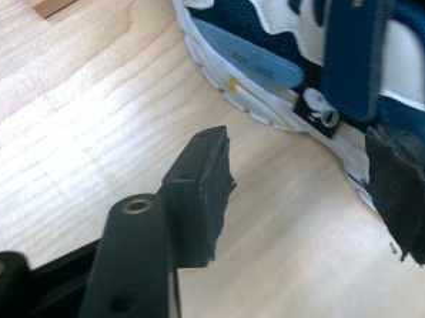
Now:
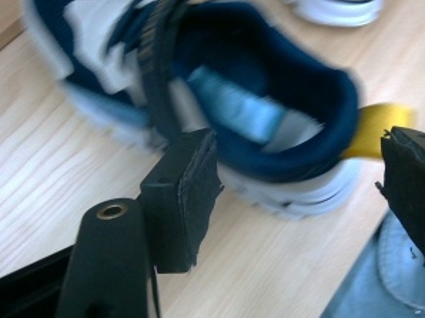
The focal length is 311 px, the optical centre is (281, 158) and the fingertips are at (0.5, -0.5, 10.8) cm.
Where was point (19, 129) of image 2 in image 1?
[127, 63]
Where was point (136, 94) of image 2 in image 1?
[308, 40]
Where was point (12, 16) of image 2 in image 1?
out of view
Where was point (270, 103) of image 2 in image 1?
out of view
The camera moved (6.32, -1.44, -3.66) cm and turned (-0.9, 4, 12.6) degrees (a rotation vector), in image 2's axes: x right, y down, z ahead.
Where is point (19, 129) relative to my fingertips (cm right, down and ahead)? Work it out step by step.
Match in image 1: (127, 63)
Lens distortion: small
Corrected for the turn = (127, 63) rotated by (0.9, -4, -12.6) degrees = (80, 94)
Shift in x = 80 - 19 = 61 px
Pixels from centre = 80 - 281 = -201 px
Depth = (focal length * move right - pixels from centre * move ahead) / shift = (311 * 6.32 - (-201) * (-3.66)) / 61 = (1965.52 - 735.66) / 61 = 1229.86 / 61 = 20.2 cm
Right of the camera ≈ -17.2 cm
Down from the camera ≈ -1.9 cm
Offset = (right, down, depth) - fingertips = (-17.2, -1.9, 20.2) - (0.5, -0.5, 10.8) = (-17.7, -1.4, 9.4) cm
Is that point where the fingertips would close? no
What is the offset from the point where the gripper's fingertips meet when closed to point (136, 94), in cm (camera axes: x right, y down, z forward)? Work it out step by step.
Match in image 1: (308, 40)
Lens distortion: small
Corrected for the turn = (308, 40) rotated by (0.9, -4, -12.6) degrees = (259, 34)
Shift in x = 259 - 136 = 123 px
Pixels from centre = 259 - 281 = -22 px
Depth = (focal length * move right - pixels from centre * move ahead) / shift = (311 * 6.32 - (-22) * (-3.66)) / 123 = (1965.52 - 80.52) / 123 = 1885 / 123 = 15.3 cm
Right of the camera = (x - centre x) * depth / focal length = (136 - 281) * 15.3 / 311 = -7.1 cm
Down from the camera = (y - centre y) * depth / focal length = (94 - 158) * 15.3 / 311 = -3.1 cm
Offset = (right, down, depth) - fingertips = (-7.1, -3.1, 15.3) - (0.5, -0.5, 10.8) = (-7.6, -2.6, 4.5) cm
Is that point where the fingertips would close? no
